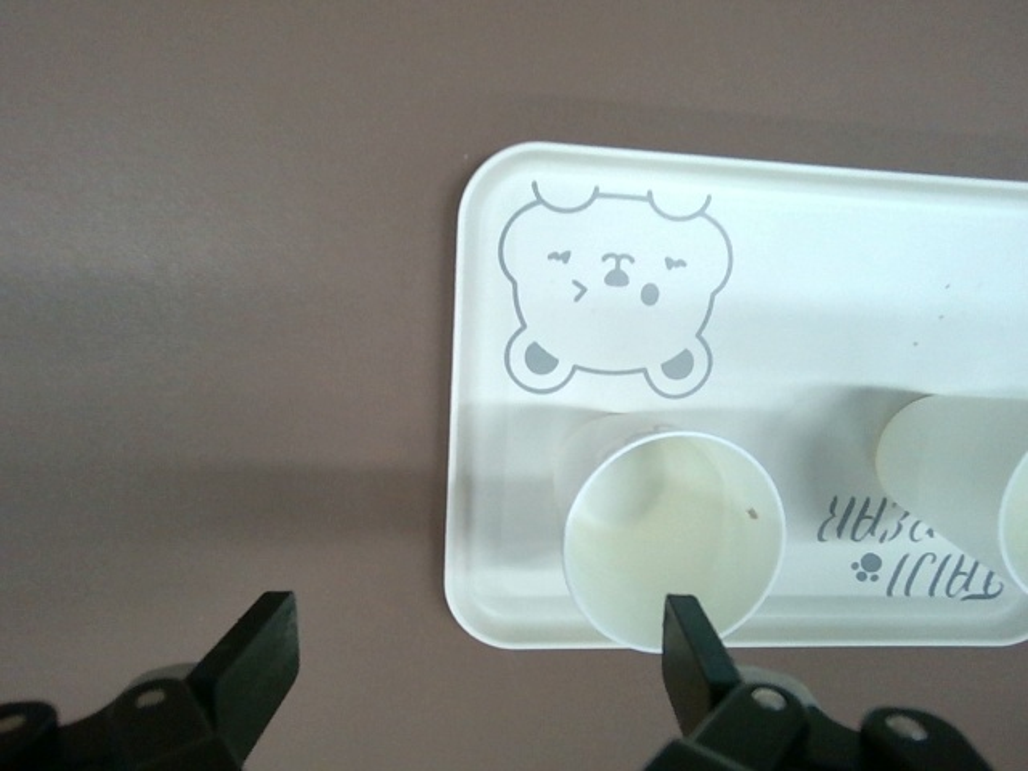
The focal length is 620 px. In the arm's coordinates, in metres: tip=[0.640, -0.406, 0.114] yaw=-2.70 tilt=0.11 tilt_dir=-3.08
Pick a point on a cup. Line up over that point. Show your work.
Cup: at (672, 509)
Going straight down, the gripper lands at: (470, 498)
Offset right in the picture: about 0.092 m
Offset up in the picture: about -0.008 m
Picture right, in the arm's axes = (cos(yaw), sin(yaw)) = (cos(-2.70), sin(-2.70)) = (-0.904, -0.427)
Picture up, in the arm's axes = (-sin(yaw), cos(yaw)) = (0.427, -0.904)
Move = offset right * picture right + offset up * picture up = 0.092 * (-0.904, -0.427) + (-0.008) * (0.427, -0.904) = (-0.087, -0.032) m
New position = tip + move = (0.640, -0.406) + (-0.087, -0.032) = (0.553, -0.438) m
Length of the move = sqrt((-0.087)^2 + (-0.032)^2) = 0.093 m
Lined up already (within 0.02 m)? 0.093 >= 0.02, so no
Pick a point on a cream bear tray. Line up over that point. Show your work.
Cream bear tray: at (768, 305)
Going straight down, the gripper lands at: (470, 498)
Offset right in the picture: about 0.136 m
Offset up in the picture: about 0.084 m
Picture right, in the arm's axes = (cos(yaw), sin(yaw)) = (cos(-2.70), sin(-2.70)) = (-0.904, -0.427)
Picture up, in the arm's axes = (-sin(yaw), cos(yaw)) = (0.427, -0.904)
Move = offset right * picture right + offset up * picture up = 0.136 * (-0.904, -0.427) + 0.084 * (0.427, -0.904) = (-0.087, -0.134) m
New position = tip + move = (0.640, -0.406) + (-0.087, -0.134) = (0.553, -0.540) m
Length of the move = sqrt((-0.087)^2 + (-0.134)^2) = 0.160 m
Lined up already (within 0.02 m)? 0.160 >= 0.02, so no
